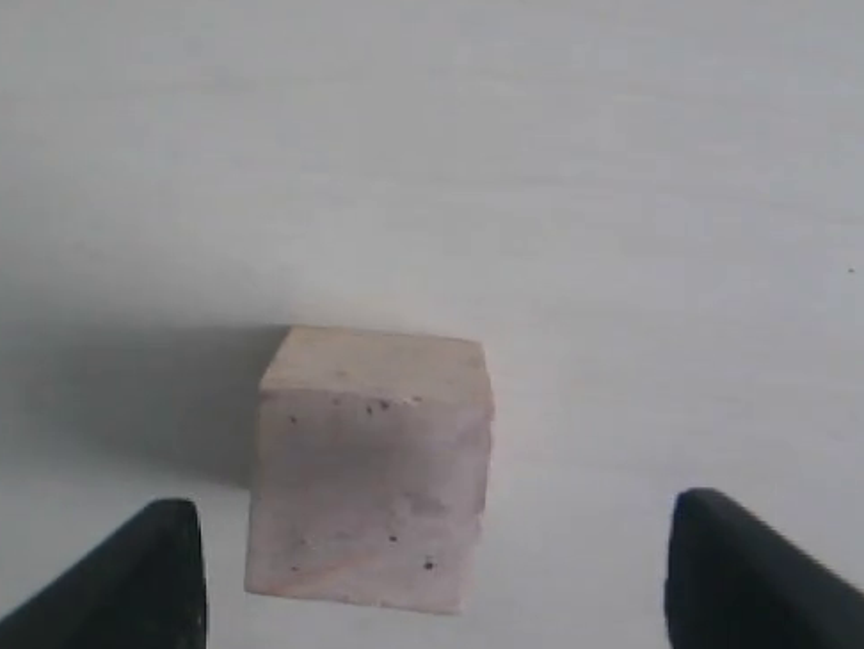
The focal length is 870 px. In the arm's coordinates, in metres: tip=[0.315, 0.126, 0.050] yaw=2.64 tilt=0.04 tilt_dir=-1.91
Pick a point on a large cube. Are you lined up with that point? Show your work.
Large cube: pixel (376, 420)
Spot straight below the gripper: (434, 467)
Offset right in the picture ~ -0.010 m
Offset up in the picture ~ 0.007 m
Picture right, in the arm's axes = (cos(yaw), sin(yaw)) = (cos(2.64), sin(2.64)) = (-0.877, 0.481)
Picture up, in the arm's axes = (-sin(yaw), cos(yaw)) = (-0.481, -0.877)
Move = offset right * picture right + offset up * picture up = -0.010 * (-0.877, 0.481) + 0.007 * (-0.481, -0.877) = (0.005, -0.011) m
Goal = tip + move = (0.315, 0.126) + (0.005, -0.011) = (0.320, 0.115) m
Distance to move = sqrt(0.005**2 + (-0.011)**2) = 0.012 m
Lined up (within 0.02 m)? 0.012 < 0.02, so yes
